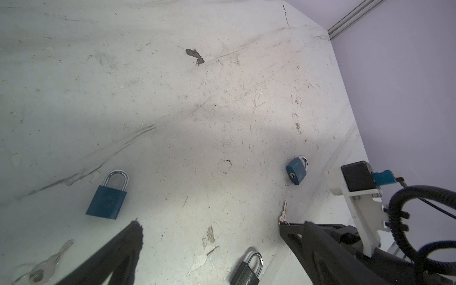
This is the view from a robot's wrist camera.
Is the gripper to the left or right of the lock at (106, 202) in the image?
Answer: right
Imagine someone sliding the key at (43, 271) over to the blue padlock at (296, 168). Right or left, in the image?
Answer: right
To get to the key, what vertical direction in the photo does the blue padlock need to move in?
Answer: down
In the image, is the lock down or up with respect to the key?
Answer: up
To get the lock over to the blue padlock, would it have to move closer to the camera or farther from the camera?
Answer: farther
